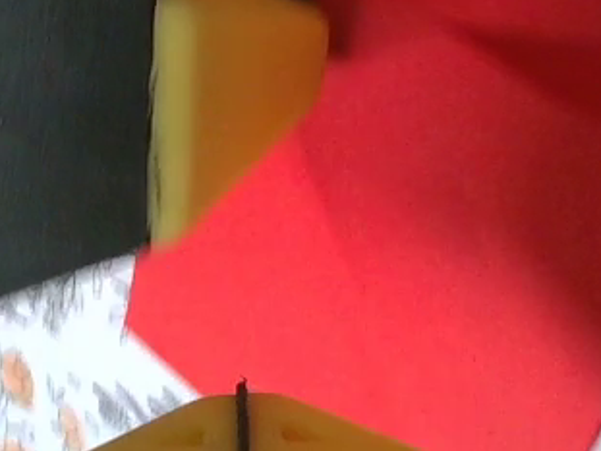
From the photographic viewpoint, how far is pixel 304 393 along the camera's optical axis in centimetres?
15.1

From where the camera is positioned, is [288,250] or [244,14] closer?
[244,14]

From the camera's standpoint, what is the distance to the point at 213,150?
9.9 centimetres

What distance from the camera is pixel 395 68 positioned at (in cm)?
12.1

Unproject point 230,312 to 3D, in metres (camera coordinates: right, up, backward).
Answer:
(-0.015, -0.018, -0.158)

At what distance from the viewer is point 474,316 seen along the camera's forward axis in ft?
0.406

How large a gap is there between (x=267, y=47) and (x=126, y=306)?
9.9 centimetres

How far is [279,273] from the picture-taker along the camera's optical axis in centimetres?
14.7

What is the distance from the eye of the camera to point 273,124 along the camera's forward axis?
111 mm

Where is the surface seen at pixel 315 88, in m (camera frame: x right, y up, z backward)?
(0.002, 0.022, -0.118)

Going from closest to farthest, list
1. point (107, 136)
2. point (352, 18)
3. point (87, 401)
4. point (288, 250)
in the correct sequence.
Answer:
point (107, 136) < point (352, 18) < point (288, 250) < point (87, 401)

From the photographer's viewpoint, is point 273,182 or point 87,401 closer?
point 273,182

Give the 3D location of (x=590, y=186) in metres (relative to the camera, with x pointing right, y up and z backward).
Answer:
(0.040, 0.006, -0.107)

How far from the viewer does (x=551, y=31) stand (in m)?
0.105

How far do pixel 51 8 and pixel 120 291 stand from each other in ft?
0.365

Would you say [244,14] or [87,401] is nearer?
[244,14]

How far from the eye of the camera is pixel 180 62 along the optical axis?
87mm

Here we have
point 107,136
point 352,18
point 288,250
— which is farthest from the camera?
point 288,250

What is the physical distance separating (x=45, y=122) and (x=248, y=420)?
41 millimetres

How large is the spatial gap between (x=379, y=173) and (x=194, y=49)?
50mm

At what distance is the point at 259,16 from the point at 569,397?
0.235 feet

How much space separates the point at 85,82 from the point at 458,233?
0.210 ft

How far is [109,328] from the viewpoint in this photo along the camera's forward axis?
0.619ft
